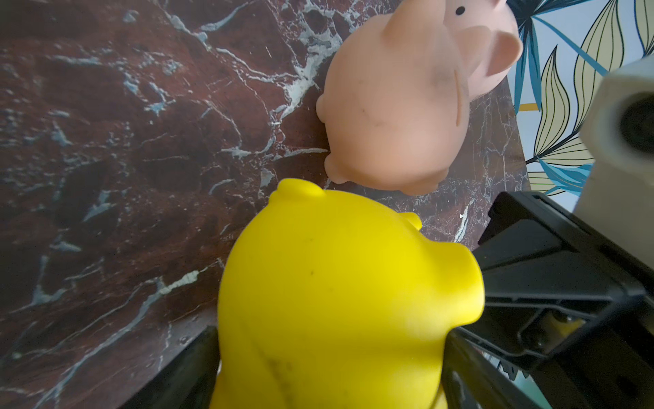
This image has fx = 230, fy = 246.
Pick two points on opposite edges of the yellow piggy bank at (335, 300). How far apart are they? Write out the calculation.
True span ≈ 9.1 cm
Edge pixels: (219, 291), (481, 312)
Span in the image = √((481 − 219)² + (312 − 291)²) = 263 px
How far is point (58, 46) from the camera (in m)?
0.116
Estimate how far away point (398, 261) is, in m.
0.076
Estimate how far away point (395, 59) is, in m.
0.132
